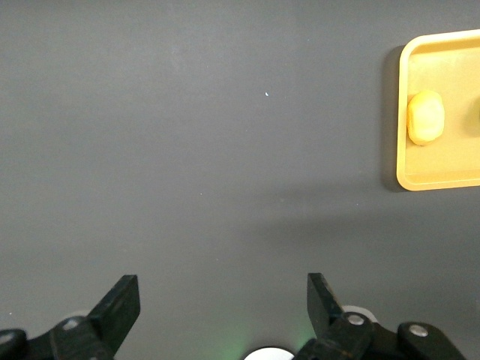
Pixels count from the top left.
Q1. Would shoving the tray located at <440, 63> rightward bring it closer to the middle of the picture?
A1. no

Q2. After a vertical flip (top swapped with bottom), which half of the image would the tray located at <440, 63> be in, left or right?
A2. right

Q3. Suppose the image is cut in two down the middle and only the left piece is saved. Is the lumpy yellow potato located at <425, 112> in the saved piece?
A3. no

